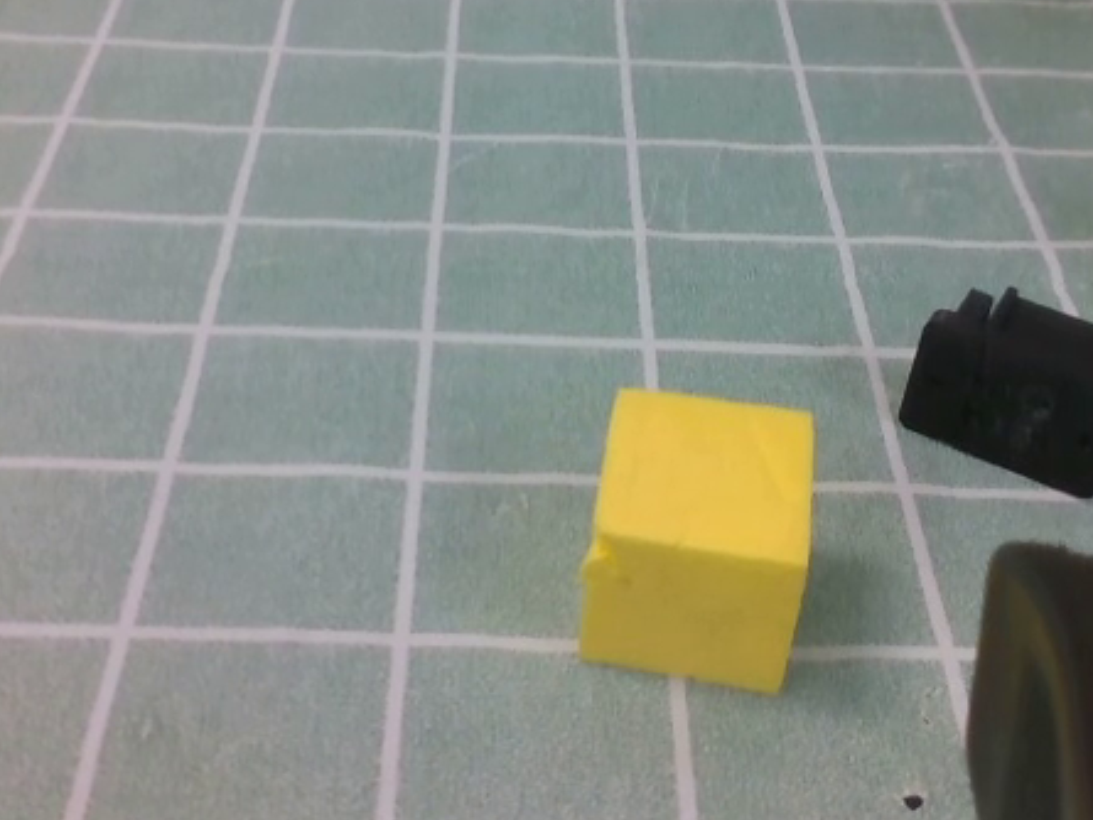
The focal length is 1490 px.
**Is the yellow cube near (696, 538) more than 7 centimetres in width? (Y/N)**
N

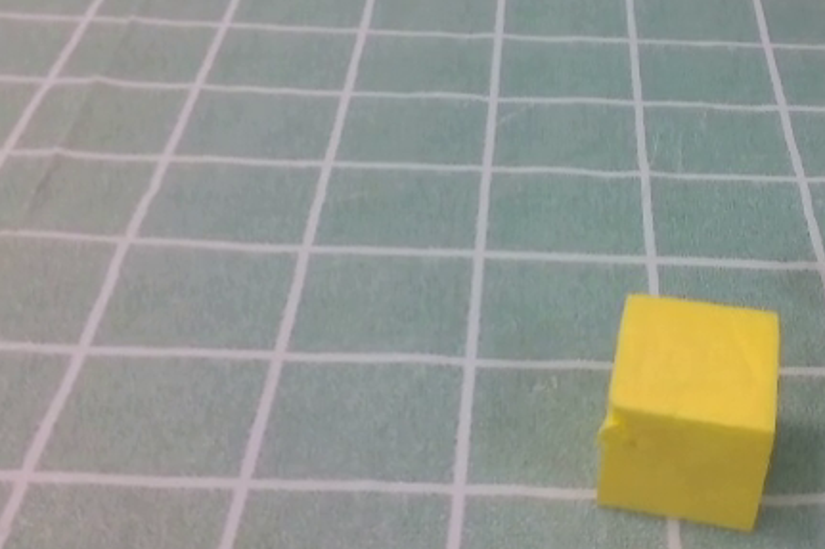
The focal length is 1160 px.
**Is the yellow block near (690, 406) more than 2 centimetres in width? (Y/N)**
Y

